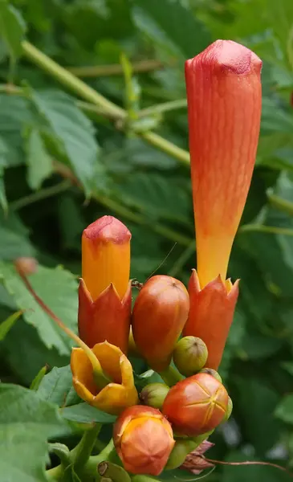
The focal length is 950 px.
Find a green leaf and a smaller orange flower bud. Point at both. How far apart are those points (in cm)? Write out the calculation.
Green leaf: at (71, 133), depth ≈ 30.0 cm
Smaller orange flower bud: at (104, 283), depth ≈ 19.7 cm
Offset in the image plane ≈ 4.5 cm
Depth offset = 30.0 - 19.7 = 10.3 cm
Distance = sqrt(offset in the image plane^2 + depth offset^2) = sqrt(4.5^2 + 10.3^2) = 11.2 cm
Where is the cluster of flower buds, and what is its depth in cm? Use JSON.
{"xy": [164, 294], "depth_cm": 19.5}
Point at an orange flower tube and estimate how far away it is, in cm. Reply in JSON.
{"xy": [219, 177], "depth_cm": 20.4}
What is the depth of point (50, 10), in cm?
37.8
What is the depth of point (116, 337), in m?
0.198
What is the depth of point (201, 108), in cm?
20.1
